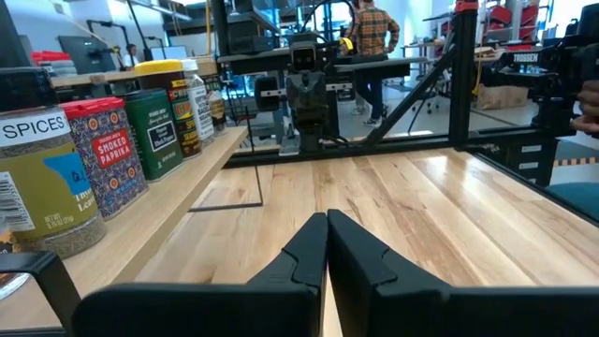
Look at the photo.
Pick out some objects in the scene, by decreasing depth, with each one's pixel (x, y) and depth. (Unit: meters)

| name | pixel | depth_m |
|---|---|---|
| computer monitor | [88, 54] | 4.389 |
| spice jar | [216, 103] | 0.463 |
| cardboard box | [207, 65] | 0.441 |
| spice jar | [197, 89] | 0.378 |
| spice jar | [168, 75] | 0.326 |
| spice jar | [150, 117] | 0.283 |
| spice jar | [100, 128] | 0.221 |
| wooden shelf | [133, 237] | 0.201 |
| spice jar | [44, 181] | 0.169 |

